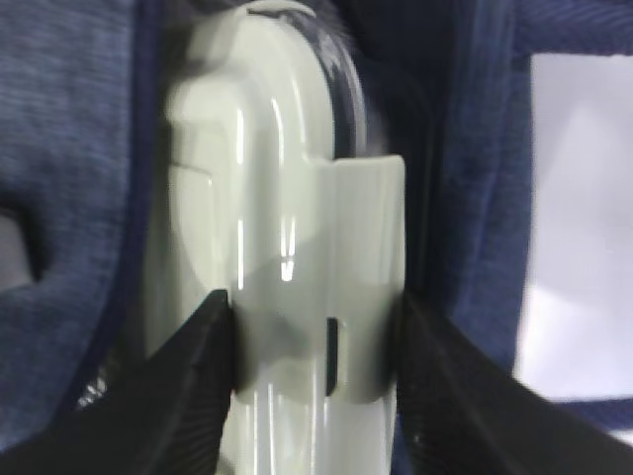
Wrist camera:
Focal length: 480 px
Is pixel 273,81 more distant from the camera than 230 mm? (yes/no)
no
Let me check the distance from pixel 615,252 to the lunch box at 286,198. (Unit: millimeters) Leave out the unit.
181
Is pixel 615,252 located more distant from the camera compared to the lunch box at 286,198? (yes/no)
yes
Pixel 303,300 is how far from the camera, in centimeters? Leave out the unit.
10
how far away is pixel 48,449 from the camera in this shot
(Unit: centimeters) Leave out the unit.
6
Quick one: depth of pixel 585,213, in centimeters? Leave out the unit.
22
